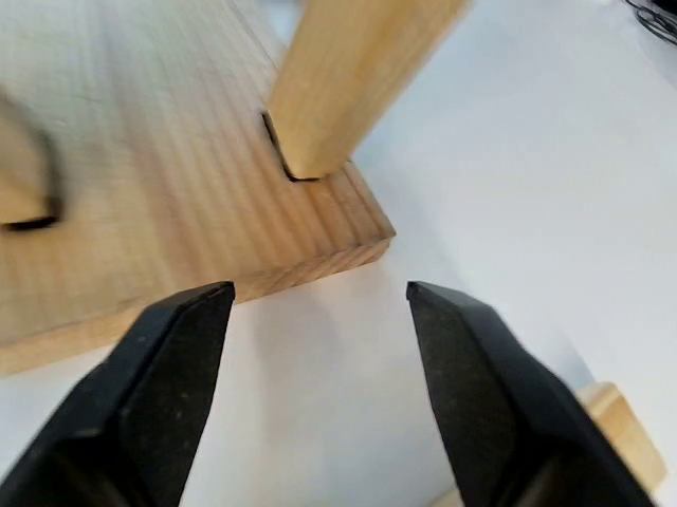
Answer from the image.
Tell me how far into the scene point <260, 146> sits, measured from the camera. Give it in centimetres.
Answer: 13.9 centimetres.
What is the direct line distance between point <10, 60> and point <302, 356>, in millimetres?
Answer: 167 millimetres.
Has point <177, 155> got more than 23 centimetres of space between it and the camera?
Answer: No.
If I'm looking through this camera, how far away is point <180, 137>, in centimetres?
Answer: 13.0 centimetres.
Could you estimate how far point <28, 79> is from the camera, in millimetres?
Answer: 123 millimetres.
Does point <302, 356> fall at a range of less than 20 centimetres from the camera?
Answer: Yes.
